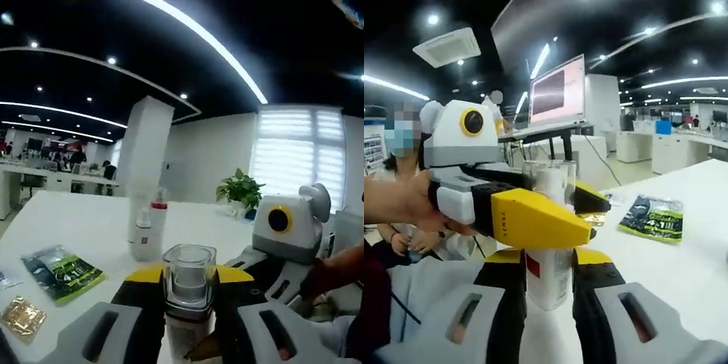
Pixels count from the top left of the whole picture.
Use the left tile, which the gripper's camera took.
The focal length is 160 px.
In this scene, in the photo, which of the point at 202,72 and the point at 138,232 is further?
the point at 202,72

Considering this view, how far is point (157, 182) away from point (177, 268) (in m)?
3.029

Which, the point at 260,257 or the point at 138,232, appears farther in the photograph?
the point at 138,232

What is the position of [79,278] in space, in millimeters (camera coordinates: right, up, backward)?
(-169, -154, -187)

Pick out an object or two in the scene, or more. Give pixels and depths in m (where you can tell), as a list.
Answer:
- gold sachet (20, 318)
- potted plant (240, 190): 1.161 m
- white table (88, 220): 0.479 m
- green sachet pack (62, 273): 0.180 m
- small clear packet (4, 278)
- clear cap (189, 274)

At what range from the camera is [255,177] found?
8.113ft

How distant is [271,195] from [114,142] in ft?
18.743

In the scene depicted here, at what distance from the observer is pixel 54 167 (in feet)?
8.841

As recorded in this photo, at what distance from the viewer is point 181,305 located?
0.249 feet

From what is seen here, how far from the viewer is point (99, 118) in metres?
4.021

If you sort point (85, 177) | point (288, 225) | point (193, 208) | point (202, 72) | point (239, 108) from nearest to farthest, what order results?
point (288, 225) → point (193, 208) → point (202, 72) → point (85, 177) → point (239, 108)

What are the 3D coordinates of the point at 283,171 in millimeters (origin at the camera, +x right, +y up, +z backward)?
(1597, 185, -2179)

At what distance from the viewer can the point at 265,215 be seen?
143 mm

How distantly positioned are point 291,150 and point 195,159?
6.363 ft

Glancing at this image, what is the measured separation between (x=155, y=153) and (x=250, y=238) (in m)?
2.623

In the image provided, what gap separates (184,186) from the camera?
3.435 metres

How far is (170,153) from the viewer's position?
154.87 inches

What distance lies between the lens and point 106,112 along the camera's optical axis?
12.359ft
